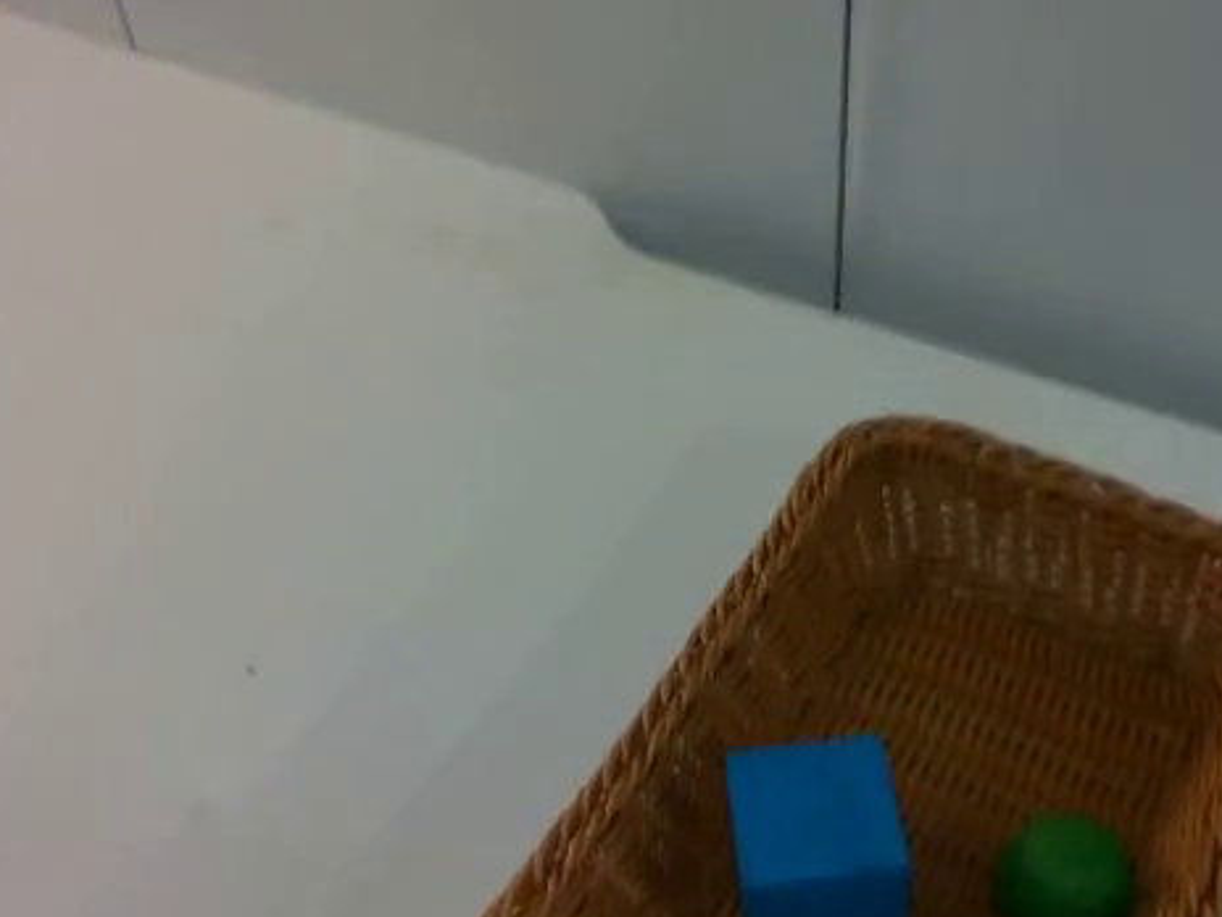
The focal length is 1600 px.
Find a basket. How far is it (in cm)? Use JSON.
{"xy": [983, 720], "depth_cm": 56.9}
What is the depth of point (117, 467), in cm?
65.3
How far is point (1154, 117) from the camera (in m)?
0.615
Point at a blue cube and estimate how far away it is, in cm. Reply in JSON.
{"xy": [817, 852], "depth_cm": 46.6}
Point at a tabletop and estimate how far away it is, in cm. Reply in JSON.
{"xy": [288, 480], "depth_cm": 65.1}
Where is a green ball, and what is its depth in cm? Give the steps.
Location: (1065, 884)
Edge pixels: (996, 886), (1136, 886)
Span in the image = 1136 - 996 = 140 px
Physical span ~ 4.3 cm
Depth = focal length * physical span / span in the image = 1600 * 4.3 / 140 = 49.1 cm
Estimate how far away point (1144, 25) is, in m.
0.590
